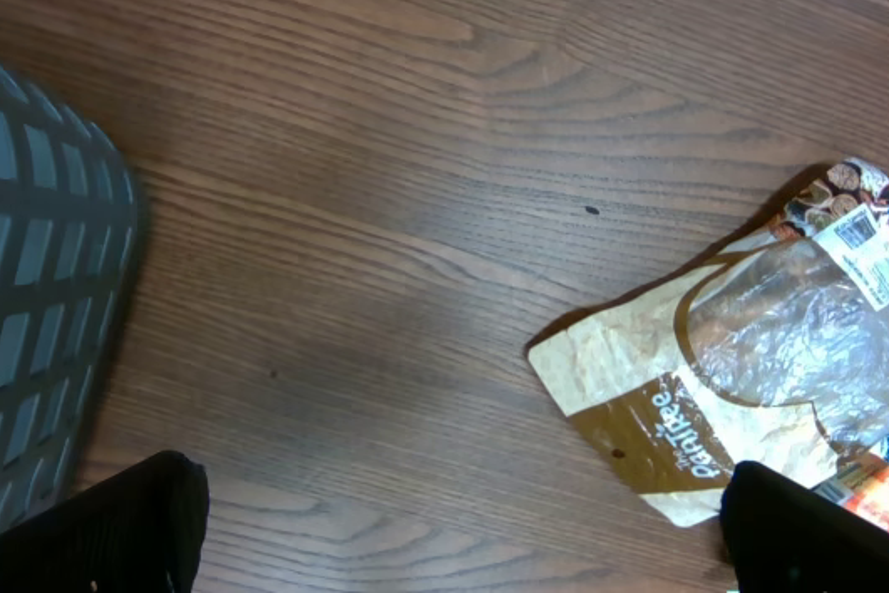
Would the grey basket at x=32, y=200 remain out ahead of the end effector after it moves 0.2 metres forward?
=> No
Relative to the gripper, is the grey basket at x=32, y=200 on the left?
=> Yes
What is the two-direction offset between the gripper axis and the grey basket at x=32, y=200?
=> 0.145 metres to the left; 0.020 metres up
